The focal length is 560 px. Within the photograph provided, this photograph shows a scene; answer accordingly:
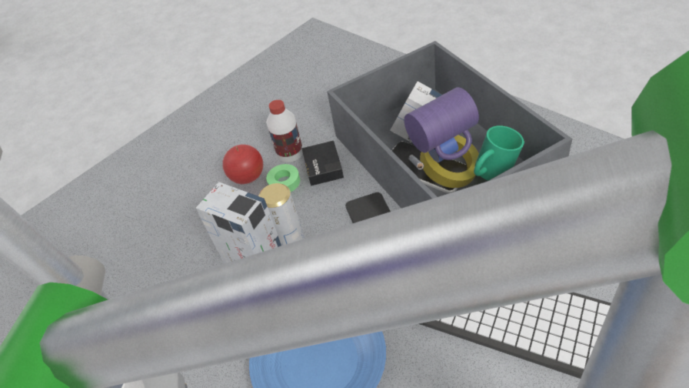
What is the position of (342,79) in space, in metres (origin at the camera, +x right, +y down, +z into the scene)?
(-0.005, -0.269, 1.317)

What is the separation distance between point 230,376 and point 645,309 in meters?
0.703

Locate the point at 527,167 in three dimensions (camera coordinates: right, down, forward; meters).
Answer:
(0.297, -0.043, 0.907)

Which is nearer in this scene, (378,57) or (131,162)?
(131,162)

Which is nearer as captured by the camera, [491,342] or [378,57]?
[491,342]

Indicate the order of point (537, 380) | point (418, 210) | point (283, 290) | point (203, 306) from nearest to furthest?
1. point (418, 210)
2. point (283, 290)
3. point (203, 306)
4. point (537, 380)

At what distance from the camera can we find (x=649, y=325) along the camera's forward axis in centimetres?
27.3

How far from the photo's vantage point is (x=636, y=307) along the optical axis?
276 mm

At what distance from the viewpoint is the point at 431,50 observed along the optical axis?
1.164 m

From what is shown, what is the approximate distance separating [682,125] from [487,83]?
0.872m

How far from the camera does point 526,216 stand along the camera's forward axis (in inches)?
9.19

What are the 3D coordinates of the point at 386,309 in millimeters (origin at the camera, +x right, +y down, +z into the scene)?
(20, 56, 269)

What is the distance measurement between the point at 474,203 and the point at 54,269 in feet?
2.039

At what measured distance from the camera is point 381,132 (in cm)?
117.3

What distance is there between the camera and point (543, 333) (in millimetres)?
814

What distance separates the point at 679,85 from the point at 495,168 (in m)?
0.771

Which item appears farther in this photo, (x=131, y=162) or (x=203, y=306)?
(x=131, y=162)

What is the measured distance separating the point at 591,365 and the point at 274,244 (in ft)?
2.128

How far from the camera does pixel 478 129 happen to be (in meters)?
1.138

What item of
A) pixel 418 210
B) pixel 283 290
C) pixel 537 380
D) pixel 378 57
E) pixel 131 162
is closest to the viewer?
pixel 418 210

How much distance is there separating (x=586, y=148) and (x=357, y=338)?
57.6cm

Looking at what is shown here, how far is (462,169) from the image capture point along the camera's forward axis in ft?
3.474

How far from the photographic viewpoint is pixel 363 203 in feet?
3.411
